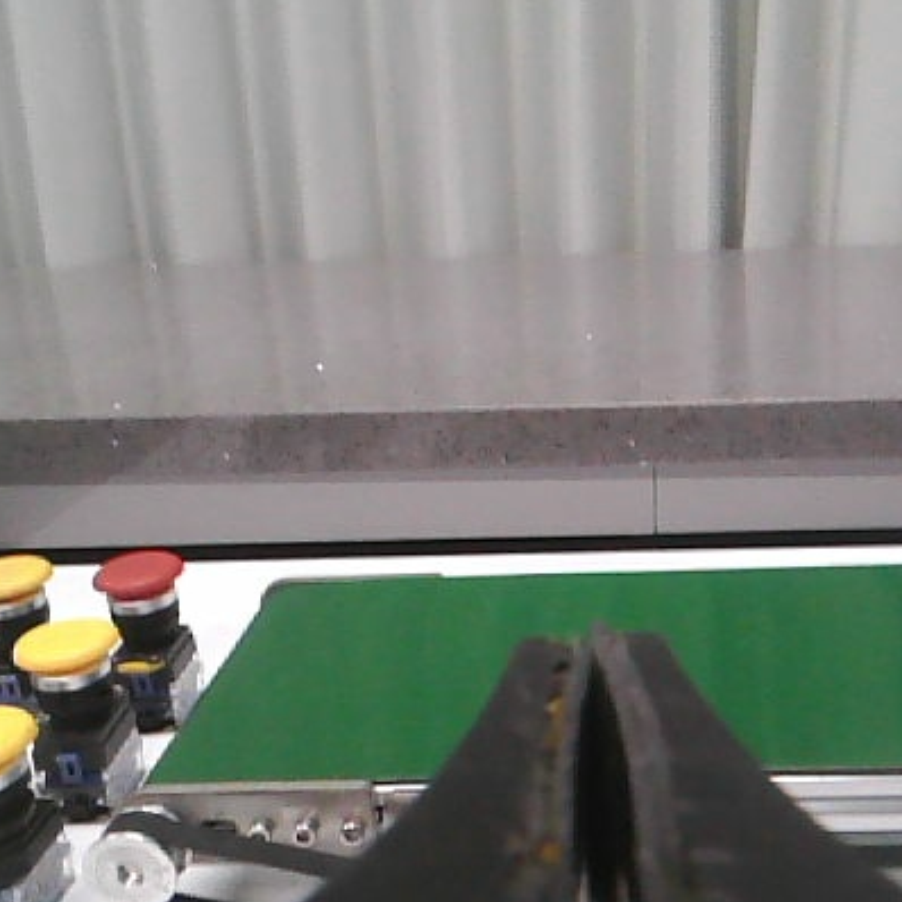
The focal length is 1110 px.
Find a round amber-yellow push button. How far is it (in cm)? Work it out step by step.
Position in the image: (64, 649)
Endpoints: (14, 647), (112, 647)
Size in pixels = 112 - 14 = 98 px
Real size ~ 3.7 cm
Distance from the camera = focal length * real size / size in pixels = 1110 * 3.7 / 98 = 41.9 cm
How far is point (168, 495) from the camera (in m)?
0.682
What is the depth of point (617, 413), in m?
0.647
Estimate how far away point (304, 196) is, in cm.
106.9
